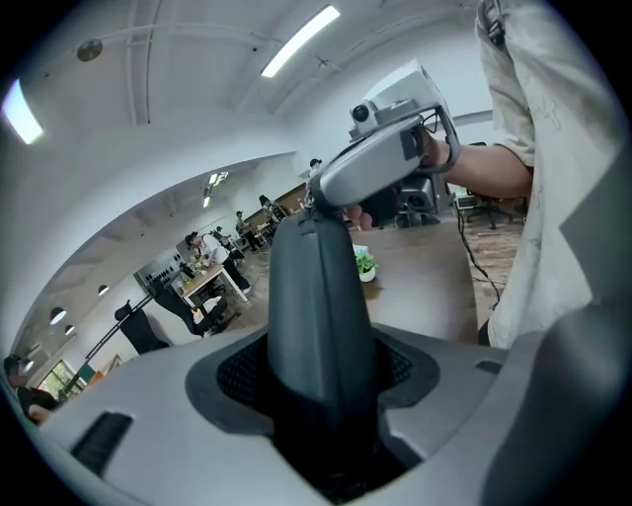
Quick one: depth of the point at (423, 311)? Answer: Approximately 0.31 metres.
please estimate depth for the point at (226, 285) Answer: Approximately 3.55 metres.
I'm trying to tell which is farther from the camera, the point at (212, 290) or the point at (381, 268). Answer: The point at (212, 290).
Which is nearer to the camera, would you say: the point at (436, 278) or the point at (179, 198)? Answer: The point at (436, 278).
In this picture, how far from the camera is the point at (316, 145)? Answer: Approximately 2.95 metres.
